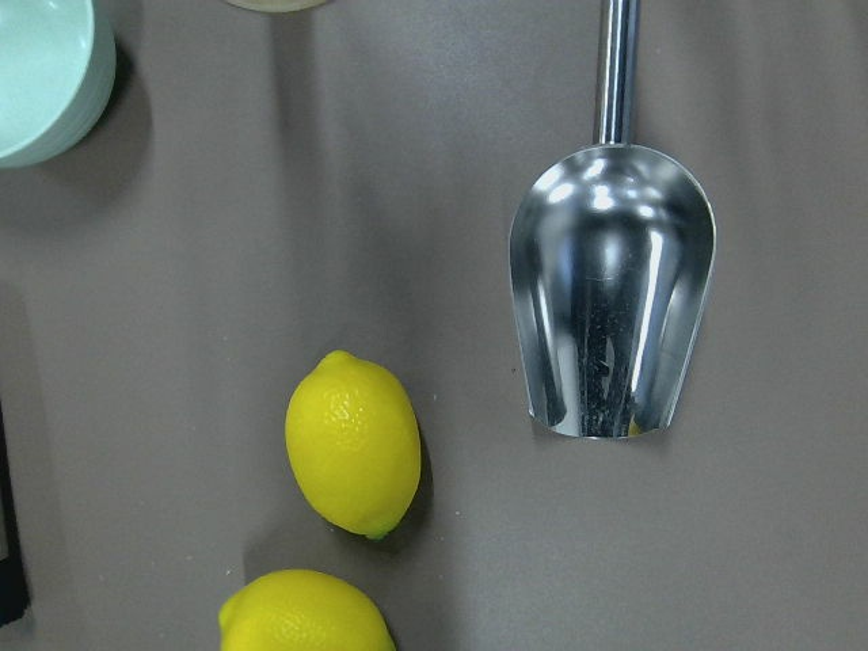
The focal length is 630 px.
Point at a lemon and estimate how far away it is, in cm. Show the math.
Location: (354, 448)
Edge pixels: (325, 517), (383, 368)
Size in pixels = √((383 − 325)² + (517 − 368)²) = 160 px
Actual size ≈ 7.6 cm
Depth = focal length × actual size ÷ size in pixels = 630 × 7.6 ÷ 160 = 29.9 cm
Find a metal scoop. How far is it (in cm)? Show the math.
Location: (613, 229)
Edge pixels: (514, 219), (712, 219)
Size in pixels = 712 − 514 = 198 px
Actual size ≈ 9.2 cm
Depth = focal length × actual size ÷ size in pixels = 630 × 9.2 ÷ 198 = 29.3 cm
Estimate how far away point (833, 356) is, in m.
0.325
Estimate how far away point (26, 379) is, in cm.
37.5
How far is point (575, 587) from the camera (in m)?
0.335
